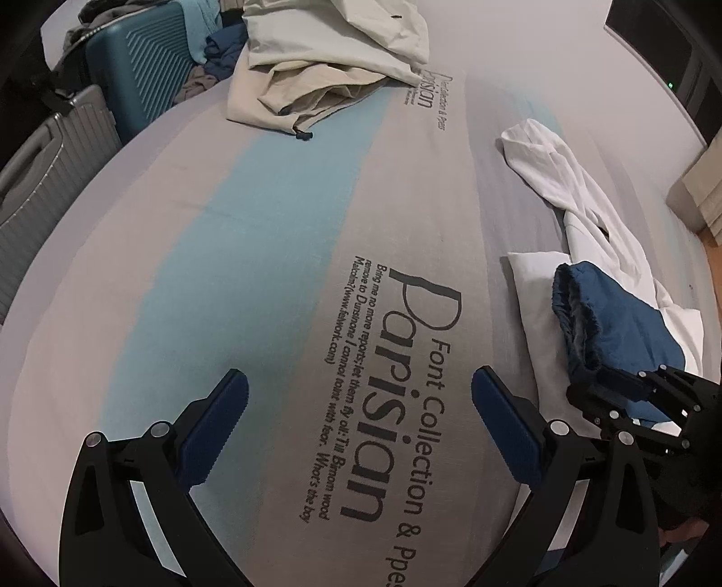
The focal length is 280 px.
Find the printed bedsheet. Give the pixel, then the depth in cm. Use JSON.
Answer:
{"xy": [270, 226], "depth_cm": 24.6}

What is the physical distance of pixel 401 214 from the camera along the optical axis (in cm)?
27.6

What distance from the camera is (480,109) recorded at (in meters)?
0.434

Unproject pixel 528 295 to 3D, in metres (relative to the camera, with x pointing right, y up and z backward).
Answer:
(0.161, 0.002, -0.227)

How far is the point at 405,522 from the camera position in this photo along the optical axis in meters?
0.141

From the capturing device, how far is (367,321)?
0.214 metres

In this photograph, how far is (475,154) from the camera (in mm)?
365

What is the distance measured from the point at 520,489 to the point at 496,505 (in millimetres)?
23

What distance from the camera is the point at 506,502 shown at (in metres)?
0.149

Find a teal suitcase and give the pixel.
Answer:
[141,67]

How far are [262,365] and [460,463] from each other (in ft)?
0.527

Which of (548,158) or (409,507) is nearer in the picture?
(409,507)

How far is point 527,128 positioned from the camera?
0.339 meters

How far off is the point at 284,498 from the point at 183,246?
23.0 centimetres

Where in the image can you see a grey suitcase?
(49, 172)

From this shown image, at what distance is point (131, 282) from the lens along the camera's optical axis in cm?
19.8

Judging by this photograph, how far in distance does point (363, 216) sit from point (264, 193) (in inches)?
4.26

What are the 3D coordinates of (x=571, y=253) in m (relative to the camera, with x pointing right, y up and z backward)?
(0.274, 0.057, -0.276)

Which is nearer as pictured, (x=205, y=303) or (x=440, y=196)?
(x=205, y=303)

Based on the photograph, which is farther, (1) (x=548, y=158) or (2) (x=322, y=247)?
(1) (x=548, y=158)
